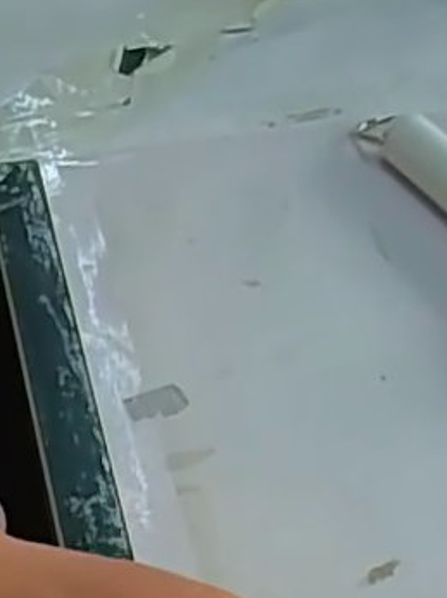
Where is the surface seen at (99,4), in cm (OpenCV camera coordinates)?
(-6.8, -15.8, 54.0)

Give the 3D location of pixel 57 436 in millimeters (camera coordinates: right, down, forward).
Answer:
(-62, 51, 356)

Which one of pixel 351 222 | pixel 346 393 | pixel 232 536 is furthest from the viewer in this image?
pixel 351 222

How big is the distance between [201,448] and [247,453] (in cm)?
1.7

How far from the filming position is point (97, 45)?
51.1 cm

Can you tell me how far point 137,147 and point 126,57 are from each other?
2.69 inches

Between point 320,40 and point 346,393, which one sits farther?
point 320,40

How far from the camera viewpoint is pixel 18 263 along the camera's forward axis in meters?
0.409

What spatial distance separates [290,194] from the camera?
0.462 m

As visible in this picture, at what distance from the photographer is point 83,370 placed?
14.82 inches

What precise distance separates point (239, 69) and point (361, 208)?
0.354 feet

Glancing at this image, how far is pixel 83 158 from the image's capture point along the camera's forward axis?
1.508ft

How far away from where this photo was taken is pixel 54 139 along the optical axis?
467mm

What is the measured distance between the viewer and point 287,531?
34.1 centimetres

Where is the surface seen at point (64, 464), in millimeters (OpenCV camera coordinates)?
(-58, 60, 348)

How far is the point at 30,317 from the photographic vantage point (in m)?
0.387

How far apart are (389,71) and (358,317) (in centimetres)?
18.6

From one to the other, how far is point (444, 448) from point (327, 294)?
0.083m

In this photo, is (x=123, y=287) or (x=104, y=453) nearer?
(x=104, y=453)

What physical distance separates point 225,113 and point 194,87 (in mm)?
25

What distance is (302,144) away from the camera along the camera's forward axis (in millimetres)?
487

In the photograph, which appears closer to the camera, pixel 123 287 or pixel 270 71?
pixel 123 287

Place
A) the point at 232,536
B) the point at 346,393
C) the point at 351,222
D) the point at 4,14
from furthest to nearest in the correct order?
the point at 4,14
the point at 351,222
the point at 346,393
the point at 232,536
